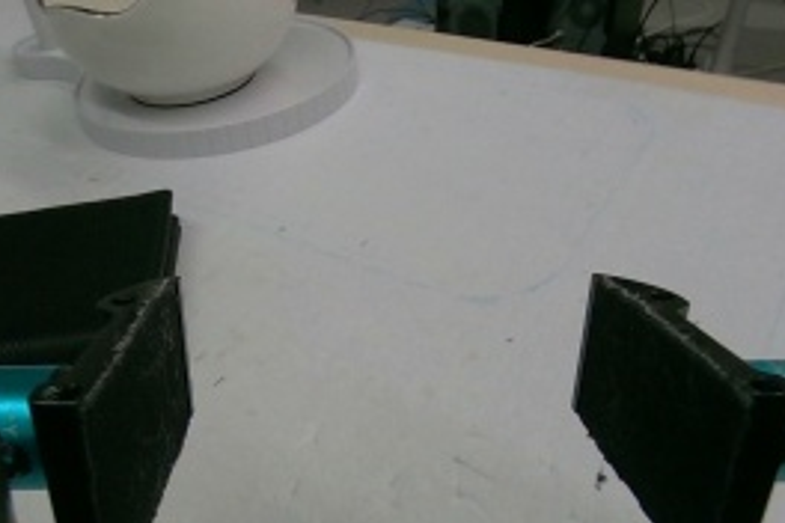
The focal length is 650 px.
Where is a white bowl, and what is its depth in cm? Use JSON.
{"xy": [173, 52], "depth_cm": 30.9}
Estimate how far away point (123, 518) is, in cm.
8.3
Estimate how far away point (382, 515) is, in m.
0.176
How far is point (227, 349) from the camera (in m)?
0.229
